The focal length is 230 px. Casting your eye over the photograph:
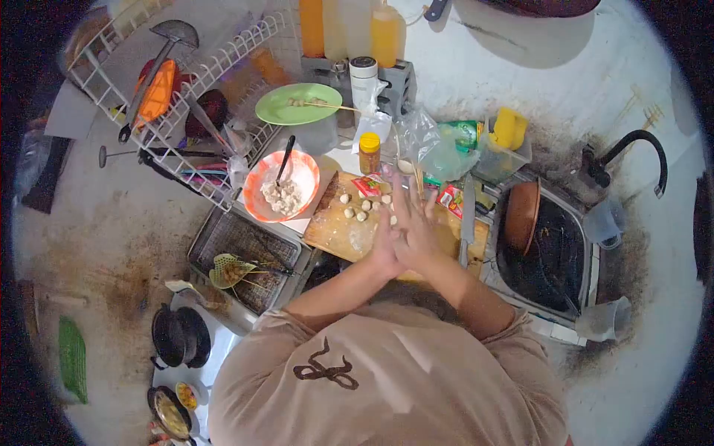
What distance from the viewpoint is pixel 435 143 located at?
1.509 ft

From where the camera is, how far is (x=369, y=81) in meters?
0.447

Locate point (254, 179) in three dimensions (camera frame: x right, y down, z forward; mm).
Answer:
(-258, -120, 497)

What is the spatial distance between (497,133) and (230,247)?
3.055 ft

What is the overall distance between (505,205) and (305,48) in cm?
70.6

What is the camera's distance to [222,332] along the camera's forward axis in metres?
0.579

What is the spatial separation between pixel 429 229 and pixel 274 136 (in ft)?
1.698

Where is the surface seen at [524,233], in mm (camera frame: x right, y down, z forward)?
(422, 13, 486)

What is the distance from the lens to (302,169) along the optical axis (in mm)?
534

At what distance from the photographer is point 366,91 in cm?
46.9

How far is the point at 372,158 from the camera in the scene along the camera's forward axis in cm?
50.2

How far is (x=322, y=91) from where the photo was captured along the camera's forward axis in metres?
0.507

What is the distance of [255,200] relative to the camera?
503 millimetres

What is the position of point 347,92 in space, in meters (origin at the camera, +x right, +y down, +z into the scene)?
(-0.037, -0.347, 0.505)

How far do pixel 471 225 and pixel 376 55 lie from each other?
479 millimetres

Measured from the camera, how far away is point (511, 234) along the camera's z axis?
1.674ft

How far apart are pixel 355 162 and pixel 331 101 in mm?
177
